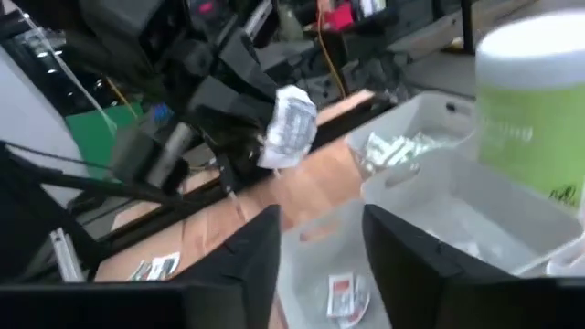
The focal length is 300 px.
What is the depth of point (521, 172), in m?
0.307
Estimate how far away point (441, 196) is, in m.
0.427
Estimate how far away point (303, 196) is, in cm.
56.0
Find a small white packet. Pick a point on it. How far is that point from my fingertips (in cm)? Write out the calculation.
Where the fingertips would meet: at (326, 214), depth ≈ 10.9 cm
Small white packet: at (340, 301), depth ≈ 34.8 cm
Forward = object depth − fingertip depth = 34.8 − 10.9 = 23.9 cm
Right of the fingertips ≈ 3.9 cm
Down from the fingertips ≈ 14.4 cm
Distance = √(forward² + right² + down²) = √(23.9² + 3.9² + 14.4²) = 28.2 cm
